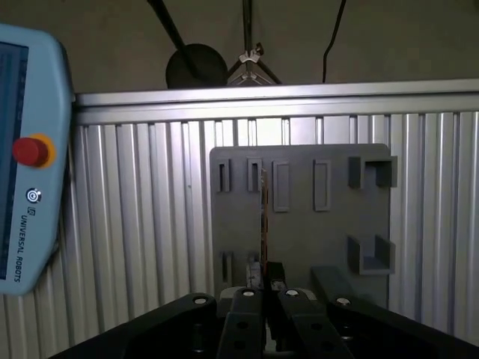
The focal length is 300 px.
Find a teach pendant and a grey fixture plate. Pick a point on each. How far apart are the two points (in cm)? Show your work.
Teach pendant: pixel (31, 188), depth ≈ 31.9 cm
Grey fixture plate: pixel (306, 225), depth ≈ 34.6 cm
Offset in the image plane ≈ 30.8 cm
Depth offset = 34.6 - 31.9 = 2.7 cm
Straight-line distance = √(offset in the image plane² + depth offset²) = √(30.8² + 2.7²) = 30.9 cm
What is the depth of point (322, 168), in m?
0.333
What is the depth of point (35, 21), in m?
1.215
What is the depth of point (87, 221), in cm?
36.0
